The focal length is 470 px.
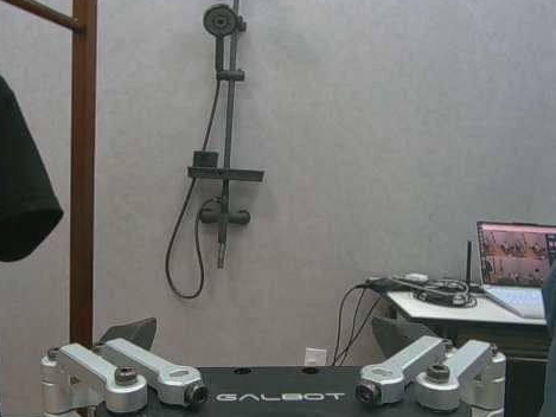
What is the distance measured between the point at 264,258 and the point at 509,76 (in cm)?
118.8

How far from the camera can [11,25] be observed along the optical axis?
69.38 inches

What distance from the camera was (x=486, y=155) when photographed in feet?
6.266

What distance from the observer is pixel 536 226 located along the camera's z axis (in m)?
1.765

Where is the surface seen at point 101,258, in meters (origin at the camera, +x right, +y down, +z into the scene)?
(-0.715, 0.205, 1.842)

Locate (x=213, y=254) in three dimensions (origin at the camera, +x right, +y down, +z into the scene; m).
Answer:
(-0.258, 0.185, 1.867)

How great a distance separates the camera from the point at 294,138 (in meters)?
1.859

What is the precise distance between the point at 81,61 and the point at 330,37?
3.681 ft

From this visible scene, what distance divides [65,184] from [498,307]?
1.626 metres

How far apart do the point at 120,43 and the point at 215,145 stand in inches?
21.32

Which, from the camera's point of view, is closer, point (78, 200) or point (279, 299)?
point (78, 200)

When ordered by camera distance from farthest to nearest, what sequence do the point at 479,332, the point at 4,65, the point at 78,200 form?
1. the point at 4,65
2. the point at 479,332
3. the point at 78,200

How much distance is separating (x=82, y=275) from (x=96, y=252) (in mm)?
870

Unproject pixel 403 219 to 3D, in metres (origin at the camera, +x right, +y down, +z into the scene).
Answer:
(0.497, 0.047, 1.908)

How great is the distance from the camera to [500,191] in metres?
1.924

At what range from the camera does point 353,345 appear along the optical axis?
1.909 metres

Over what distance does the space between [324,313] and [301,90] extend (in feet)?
2.932

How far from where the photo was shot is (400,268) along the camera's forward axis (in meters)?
1.921

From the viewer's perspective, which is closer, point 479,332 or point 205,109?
point 479,332

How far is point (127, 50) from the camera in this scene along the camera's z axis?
1795 mm

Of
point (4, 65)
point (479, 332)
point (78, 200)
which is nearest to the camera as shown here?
point (78, 200)

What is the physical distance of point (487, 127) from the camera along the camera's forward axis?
190.2cm

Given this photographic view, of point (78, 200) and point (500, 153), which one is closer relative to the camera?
point (78, 200)
